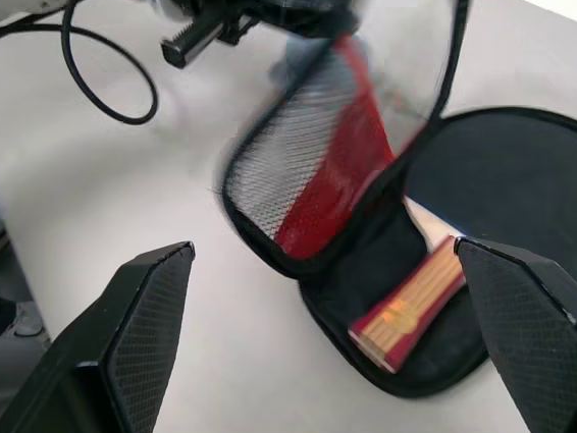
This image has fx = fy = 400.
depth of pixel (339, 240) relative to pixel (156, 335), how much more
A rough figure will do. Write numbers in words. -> Nineteen centimetres.
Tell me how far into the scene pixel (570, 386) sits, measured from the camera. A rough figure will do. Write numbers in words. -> Six centimetres.
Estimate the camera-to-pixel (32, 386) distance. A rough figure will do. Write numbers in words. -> Six centimetres.
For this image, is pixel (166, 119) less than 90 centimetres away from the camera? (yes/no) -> Yes.
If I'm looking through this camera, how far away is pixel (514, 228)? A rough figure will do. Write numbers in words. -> Twenty-nine centimetres.
